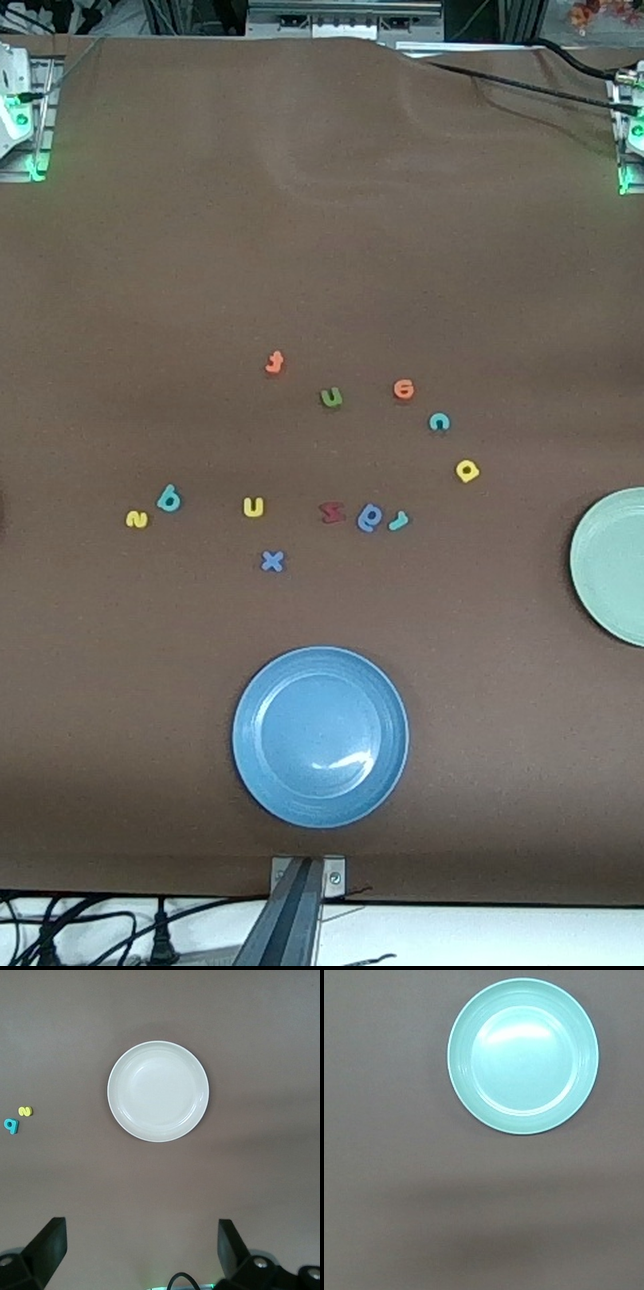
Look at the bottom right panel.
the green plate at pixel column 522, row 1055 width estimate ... 19.9 cm
